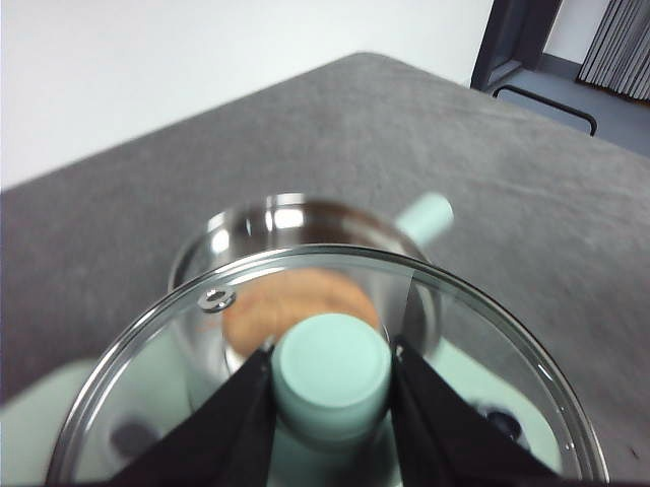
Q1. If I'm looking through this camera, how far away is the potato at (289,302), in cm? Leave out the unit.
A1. 18.3

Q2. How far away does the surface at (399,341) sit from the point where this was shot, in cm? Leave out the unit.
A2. 11.6

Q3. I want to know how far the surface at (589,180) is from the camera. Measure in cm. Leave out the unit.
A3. 65.0

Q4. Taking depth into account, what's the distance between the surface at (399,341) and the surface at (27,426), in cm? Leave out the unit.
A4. 23.2

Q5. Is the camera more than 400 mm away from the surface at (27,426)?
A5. No.

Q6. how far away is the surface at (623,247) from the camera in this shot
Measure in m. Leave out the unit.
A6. 0.548

